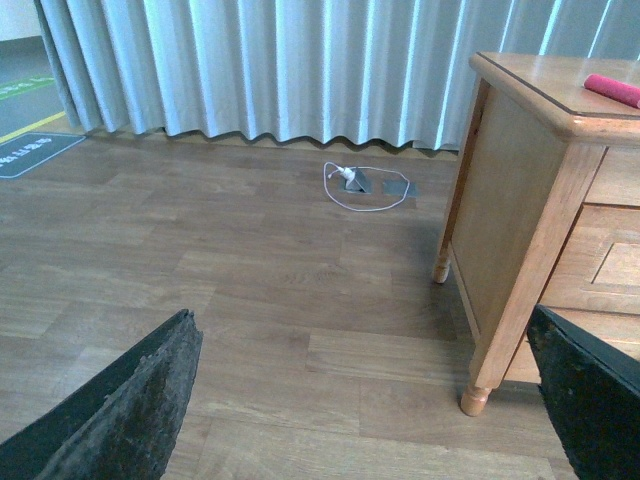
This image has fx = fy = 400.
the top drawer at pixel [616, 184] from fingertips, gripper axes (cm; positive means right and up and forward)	[30.3, -8.5, 31.3]
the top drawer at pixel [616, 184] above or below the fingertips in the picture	above
